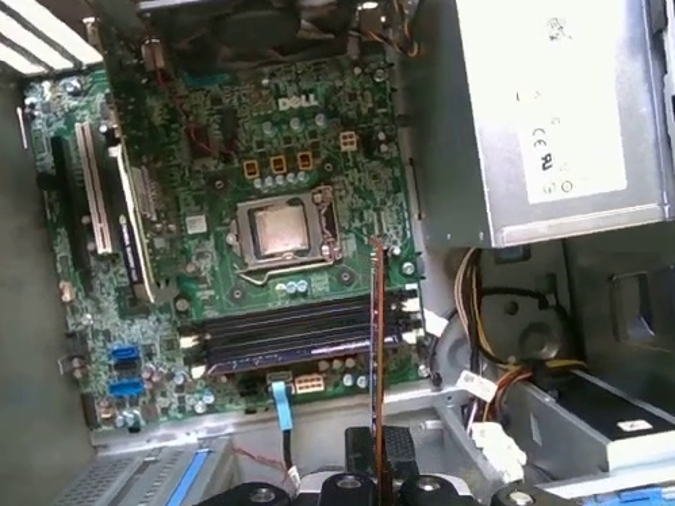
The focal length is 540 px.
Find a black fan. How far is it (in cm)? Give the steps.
Pixel: (231, 10)
Opposite edges: (142, 12), (353, 12)
Size in the image = 353 - 142 = 211 px
Actual size ~ 9.5 cm
Distance from the camera = focal length * actual size / size in the image = 540 * 9.5 / 211 = 24.3 cm
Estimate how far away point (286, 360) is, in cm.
34.7
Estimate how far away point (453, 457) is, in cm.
35.1
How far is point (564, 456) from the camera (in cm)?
28.1
